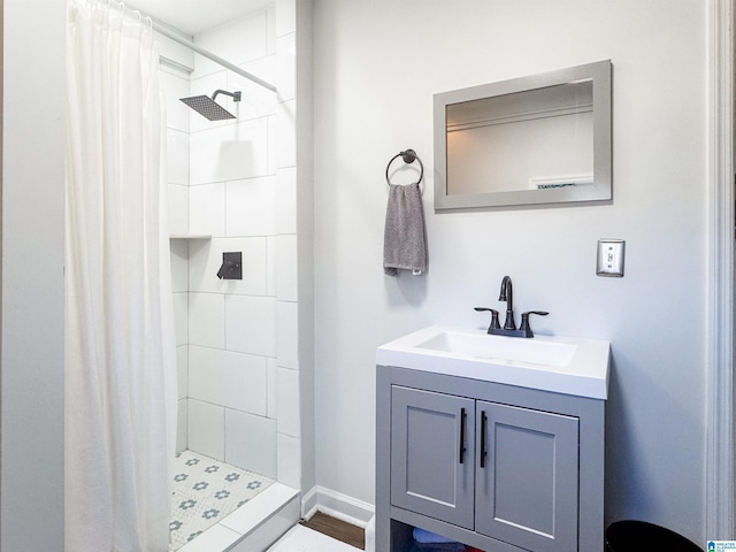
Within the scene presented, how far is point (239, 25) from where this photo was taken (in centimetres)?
210

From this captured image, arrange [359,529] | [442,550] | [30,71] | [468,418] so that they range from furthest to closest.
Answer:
[359,529], [442,550], [468,418], [30,71]

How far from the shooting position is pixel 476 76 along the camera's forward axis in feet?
5.02

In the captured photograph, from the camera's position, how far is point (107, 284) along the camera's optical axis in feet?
3.99

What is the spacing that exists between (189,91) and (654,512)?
2909 mm

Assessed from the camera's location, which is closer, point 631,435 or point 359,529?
point 631,435

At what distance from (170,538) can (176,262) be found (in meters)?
1.35

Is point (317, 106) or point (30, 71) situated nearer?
point (30, 71)

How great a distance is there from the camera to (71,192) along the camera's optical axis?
43.8 inches

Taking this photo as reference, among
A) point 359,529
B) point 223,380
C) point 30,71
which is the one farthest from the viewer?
point 223,380

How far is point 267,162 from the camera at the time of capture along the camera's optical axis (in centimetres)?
200

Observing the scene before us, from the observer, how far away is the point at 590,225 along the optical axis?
4.45ft

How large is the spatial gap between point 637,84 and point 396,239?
98cm

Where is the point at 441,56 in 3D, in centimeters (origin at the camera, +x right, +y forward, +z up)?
(30, 159, 91)

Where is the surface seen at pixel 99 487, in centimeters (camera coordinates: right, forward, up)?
(-80, 115, -63)

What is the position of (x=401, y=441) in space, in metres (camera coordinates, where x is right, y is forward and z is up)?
(0.11, 1.23, -0.53)

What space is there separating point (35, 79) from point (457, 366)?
4.15ft

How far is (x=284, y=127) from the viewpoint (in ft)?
6.06

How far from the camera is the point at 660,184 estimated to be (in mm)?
1261

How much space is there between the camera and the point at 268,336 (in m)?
2.01

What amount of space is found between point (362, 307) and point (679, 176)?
126 cm

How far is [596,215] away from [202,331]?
205cm

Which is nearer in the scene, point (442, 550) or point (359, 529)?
point (442, 550)
